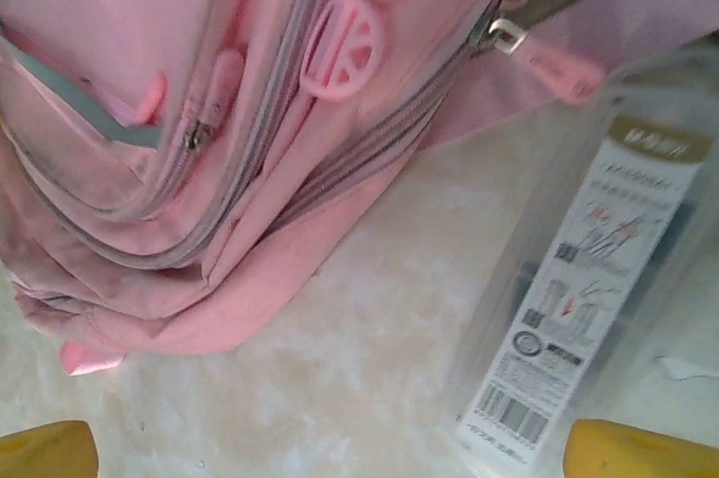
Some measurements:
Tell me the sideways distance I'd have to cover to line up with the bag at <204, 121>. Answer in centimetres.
5.0 centimetres to the left
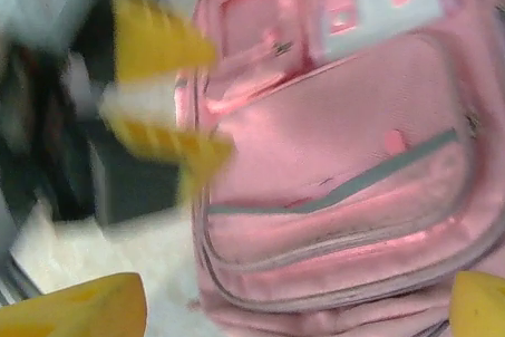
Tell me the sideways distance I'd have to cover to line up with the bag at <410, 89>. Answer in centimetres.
7.9 centimetres to the right
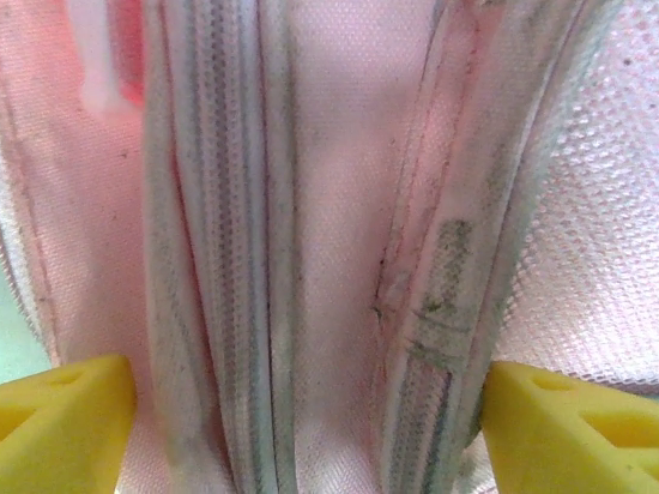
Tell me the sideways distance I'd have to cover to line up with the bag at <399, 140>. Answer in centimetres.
1.6 centimetres to the right
